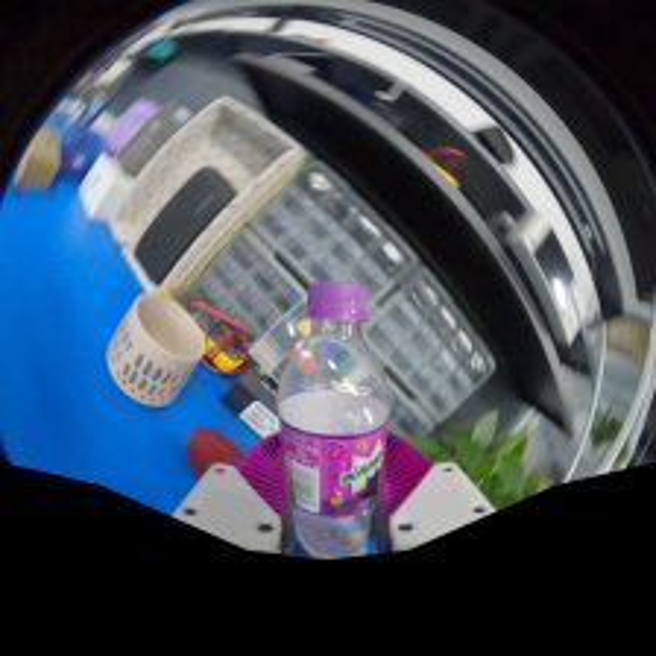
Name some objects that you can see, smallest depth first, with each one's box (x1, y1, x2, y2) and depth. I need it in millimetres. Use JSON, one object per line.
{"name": "beige perforated cup", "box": [105, 293, 205, 407], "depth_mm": 182}
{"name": "dark red oval object", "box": [187, 428, 243, 477], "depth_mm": 252}
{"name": "green leafy plant", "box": [407, 410, 554, 510], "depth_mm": 290}
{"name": "black box with white label", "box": [220, 366, 278, 439], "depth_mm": 336}
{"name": "clear plastic organizer box", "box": [252, 161, 419, 305], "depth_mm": 429}
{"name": "clear plastic organizer box", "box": [179, 225, 305, 340], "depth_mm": 449}
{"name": "clear plastic organizer box", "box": [366, 266, 495, 422], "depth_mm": 458}

